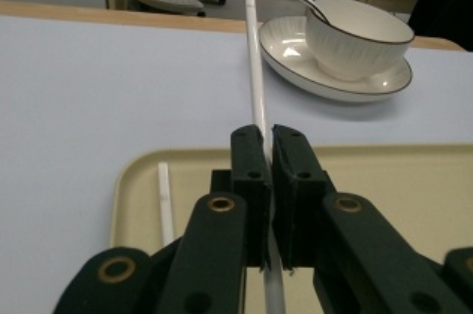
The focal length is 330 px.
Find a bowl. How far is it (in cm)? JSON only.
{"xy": [358, 44], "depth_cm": 30.8}
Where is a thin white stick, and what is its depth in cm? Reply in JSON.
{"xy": [273, 274], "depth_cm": 8.6}
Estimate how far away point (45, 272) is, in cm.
17.2
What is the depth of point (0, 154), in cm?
22.4
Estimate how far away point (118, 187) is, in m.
0.204
